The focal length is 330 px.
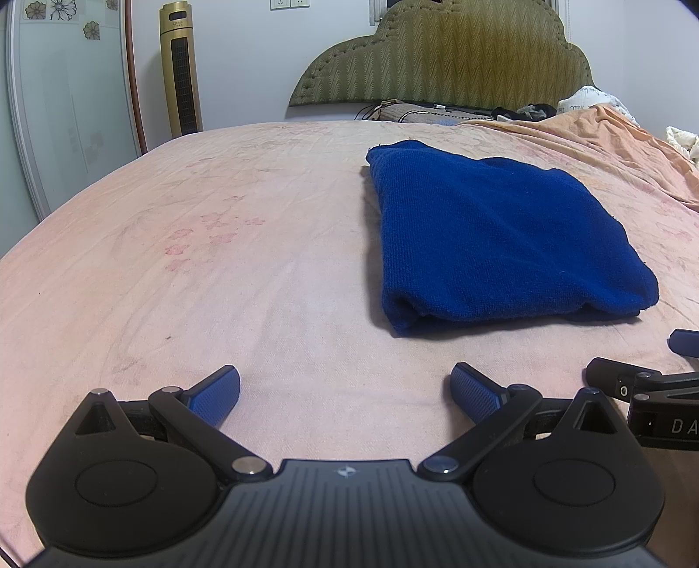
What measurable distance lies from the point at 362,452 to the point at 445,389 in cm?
4.9

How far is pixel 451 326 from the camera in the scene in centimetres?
17.1

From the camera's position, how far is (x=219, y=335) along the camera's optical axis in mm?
167

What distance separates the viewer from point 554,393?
0.436ft

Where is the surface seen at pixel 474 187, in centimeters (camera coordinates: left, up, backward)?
(-9.9, 8.1, -23.3)

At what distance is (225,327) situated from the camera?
0.17m

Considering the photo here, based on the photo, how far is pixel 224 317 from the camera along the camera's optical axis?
179 mm

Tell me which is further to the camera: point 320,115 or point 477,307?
point 320,115

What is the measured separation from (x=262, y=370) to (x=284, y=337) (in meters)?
0.02

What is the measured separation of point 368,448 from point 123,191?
0.46m

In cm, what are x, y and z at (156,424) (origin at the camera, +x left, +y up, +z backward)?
(5.6, -3.9, -7.9)

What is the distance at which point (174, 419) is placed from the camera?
7.3 cm

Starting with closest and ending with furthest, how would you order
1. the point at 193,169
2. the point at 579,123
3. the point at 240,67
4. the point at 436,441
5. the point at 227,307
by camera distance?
the point at 436,441
the point at 227,307
the point at 193,169
the point at 579,123
the point at 240,67

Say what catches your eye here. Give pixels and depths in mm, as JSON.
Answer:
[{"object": "blue garment", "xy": [493, 236], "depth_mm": 189}, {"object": "gold tower fan", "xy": [180, 70], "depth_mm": 909}, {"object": "pink bedsheet", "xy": [219, 270], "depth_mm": 215}, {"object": "green headboard", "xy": [440, 56], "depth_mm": 1209}]

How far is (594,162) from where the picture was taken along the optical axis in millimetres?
477

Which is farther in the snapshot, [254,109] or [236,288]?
[254,109]

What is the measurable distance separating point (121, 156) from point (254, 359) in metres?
1.43

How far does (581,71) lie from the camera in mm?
1265
